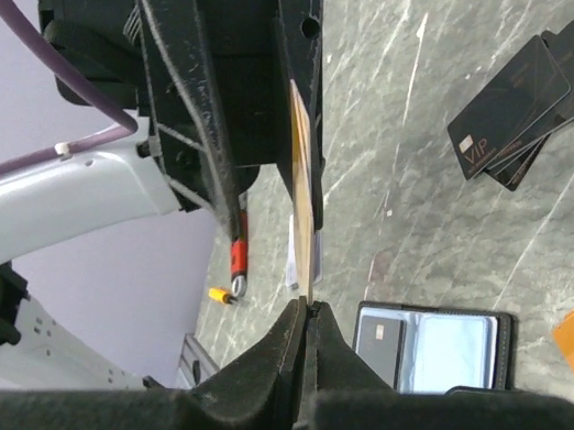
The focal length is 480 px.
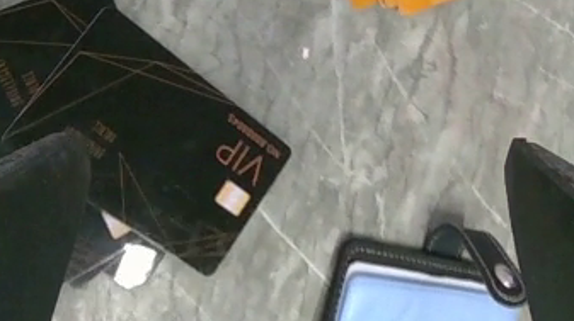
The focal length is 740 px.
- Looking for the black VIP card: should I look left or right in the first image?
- Right
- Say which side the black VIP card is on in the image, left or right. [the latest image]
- Left
